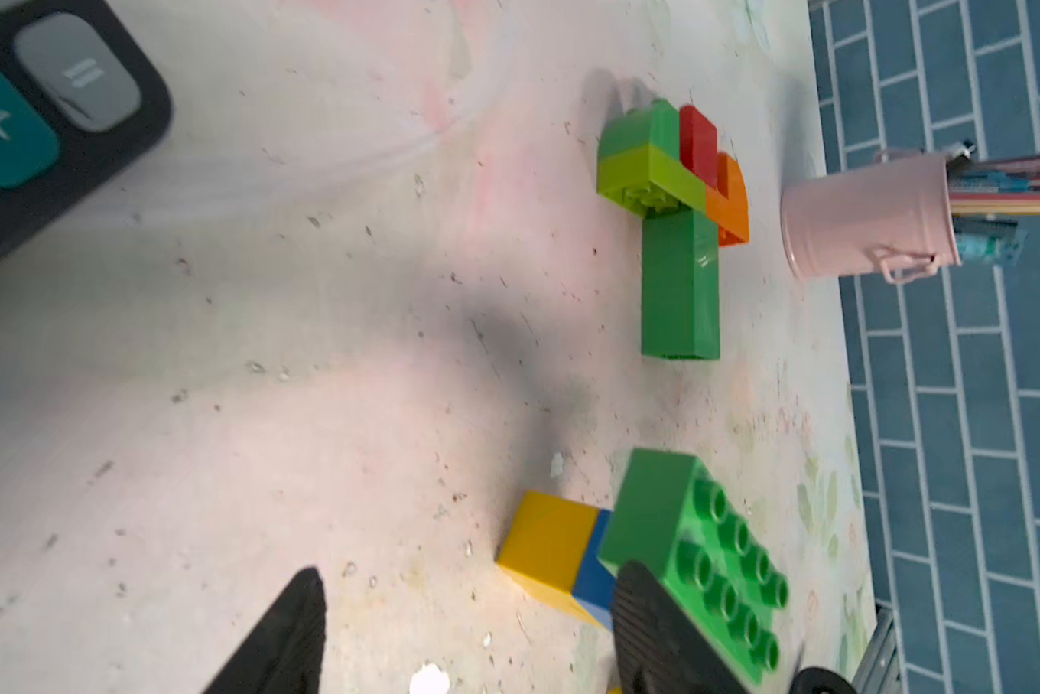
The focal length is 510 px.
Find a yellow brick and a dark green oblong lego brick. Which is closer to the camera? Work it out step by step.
Yellow brick: at (545, 545), depth ≈ 20.1 cm
Dark green oblong lego brick: at (652, 124), depth ≈ 27.0 cm
Compare the depths: 20.1 < 27.0
Answer: yellow brick
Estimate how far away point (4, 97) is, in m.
0.110
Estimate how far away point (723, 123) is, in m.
0.414
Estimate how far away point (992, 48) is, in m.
0.558
